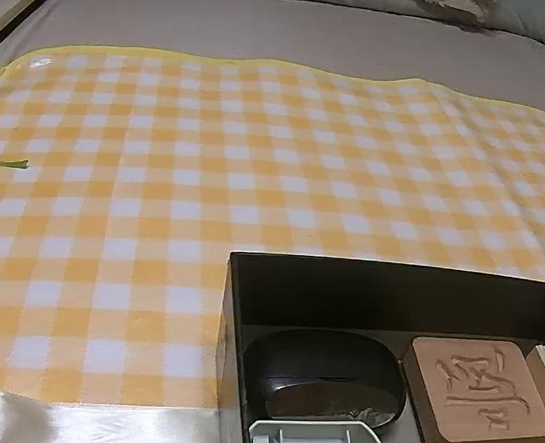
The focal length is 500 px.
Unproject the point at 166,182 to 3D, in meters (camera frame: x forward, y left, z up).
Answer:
(0.350, 0.074, 0.029)

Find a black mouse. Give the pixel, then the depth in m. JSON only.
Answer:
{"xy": [322, 374], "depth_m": 0.210}

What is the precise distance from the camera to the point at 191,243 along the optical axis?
305 millimetres

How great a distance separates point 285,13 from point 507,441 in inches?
26.31

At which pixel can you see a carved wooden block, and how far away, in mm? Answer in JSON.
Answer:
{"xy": [480, 396], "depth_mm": 228}

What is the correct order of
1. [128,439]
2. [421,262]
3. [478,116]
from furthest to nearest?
[478,116], [421,262], [128,439]

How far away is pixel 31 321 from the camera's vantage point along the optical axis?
0.777 feet

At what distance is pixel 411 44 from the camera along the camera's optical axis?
27.31 inches

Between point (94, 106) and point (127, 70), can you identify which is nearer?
point (94, 106)

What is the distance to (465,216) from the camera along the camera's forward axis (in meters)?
0.388

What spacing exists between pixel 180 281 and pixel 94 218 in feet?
0.257

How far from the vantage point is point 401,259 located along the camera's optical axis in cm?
33.5

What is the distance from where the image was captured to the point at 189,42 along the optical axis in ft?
1.870

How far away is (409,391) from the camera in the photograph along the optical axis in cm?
24.3

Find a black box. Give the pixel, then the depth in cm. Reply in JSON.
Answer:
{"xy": [389, 282], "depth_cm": 22.8}

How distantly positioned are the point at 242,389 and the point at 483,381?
0.496 feet

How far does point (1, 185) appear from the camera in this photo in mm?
322

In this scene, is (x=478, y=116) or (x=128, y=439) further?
(x=478, y=116)

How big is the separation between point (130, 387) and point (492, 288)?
0.186 metres

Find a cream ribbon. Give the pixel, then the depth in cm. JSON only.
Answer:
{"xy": [93, 429], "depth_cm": 19.5}

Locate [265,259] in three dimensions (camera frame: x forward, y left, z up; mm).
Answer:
(208, 3, -16)
